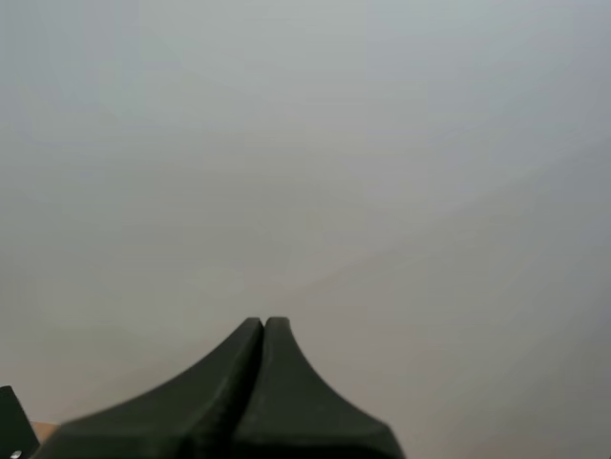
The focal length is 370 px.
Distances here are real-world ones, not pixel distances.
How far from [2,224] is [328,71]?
416mm

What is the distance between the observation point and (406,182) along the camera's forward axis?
0.364 m

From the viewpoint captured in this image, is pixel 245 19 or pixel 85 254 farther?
pixel 85 254

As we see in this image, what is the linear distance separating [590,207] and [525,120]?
0.113 metres

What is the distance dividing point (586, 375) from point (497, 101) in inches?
13.97

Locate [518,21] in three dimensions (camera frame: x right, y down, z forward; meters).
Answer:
(0.173, -0.173, 0.300)

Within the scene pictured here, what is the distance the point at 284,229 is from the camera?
0.399 meters

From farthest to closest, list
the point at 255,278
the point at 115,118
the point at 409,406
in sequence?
the point at 409,406
the point at 255,278
the point at 115,118

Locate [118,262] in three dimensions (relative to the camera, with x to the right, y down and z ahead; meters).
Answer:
(-0.225, 0.035, 0.438)

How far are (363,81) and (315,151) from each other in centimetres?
7.6

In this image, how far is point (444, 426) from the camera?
501mm

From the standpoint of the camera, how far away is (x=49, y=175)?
0.401 m

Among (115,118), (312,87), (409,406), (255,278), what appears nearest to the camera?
(312,87)

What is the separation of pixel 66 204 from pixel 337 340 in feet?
1.157

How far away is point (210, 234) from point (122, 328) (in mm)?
196

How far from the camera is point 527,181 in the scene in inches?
13.88

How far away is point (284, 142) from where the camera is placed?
1.178 ft

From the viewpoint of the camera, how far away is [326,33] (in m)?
0.318

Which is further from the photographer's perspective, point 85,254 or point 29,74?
point 85,254

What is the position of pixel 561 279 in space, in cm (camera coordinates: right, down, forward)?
(27.3, 5.0, 39.3)

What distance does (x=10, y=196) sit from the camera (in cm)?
41.7

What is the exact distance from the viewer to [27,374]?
1.753 feet

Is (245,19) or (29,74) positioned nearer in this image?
(245,19)
